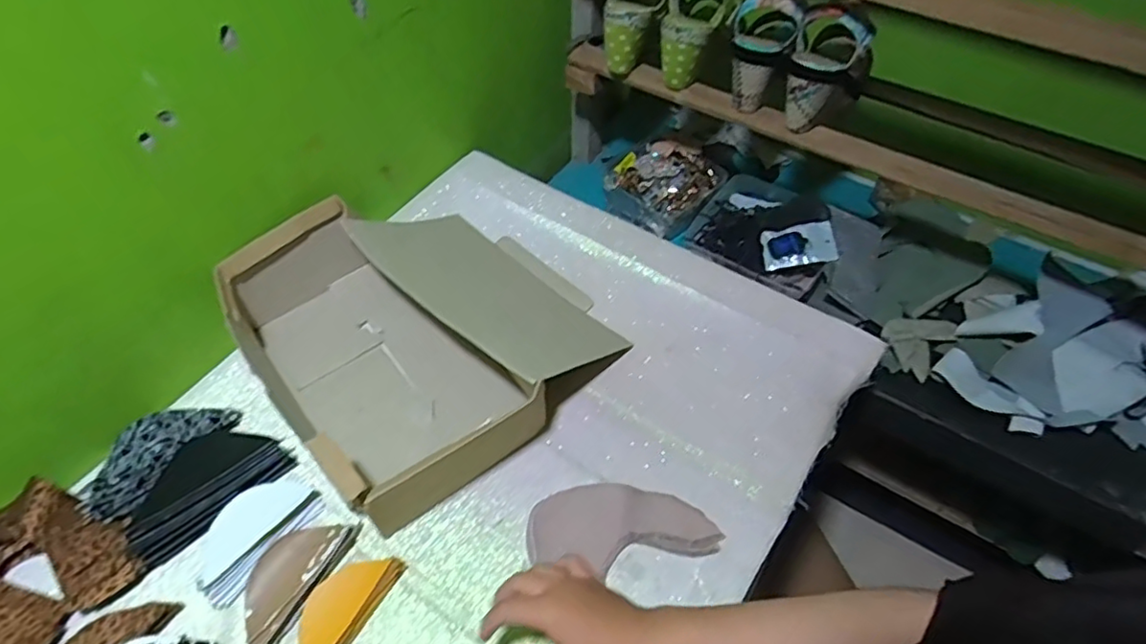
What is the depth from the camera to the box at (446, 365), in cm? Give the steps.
Edges: (313, 204), (500, 462)
True size across the view: about 35.2 cm
Apparent size = sqrt((500 - 313)^2 + (462 - 204)^2) = 319 px
Focal length: about 630 px
Depth = focal length * true size / apparent size = 630 * 35.2 / 319 = 69.5 cm
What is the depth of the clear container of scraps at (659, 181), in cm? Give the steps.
Edges: (699, 146), (633, 223)
True size across the view: about 16.6 cm
Apparent size = sqrt((699 - 633)^2 + (223 - 146)^2) = 101 px
Depth = focal length * true size / apparent size = 630 * 16.6 / 101 = 103.5 cm
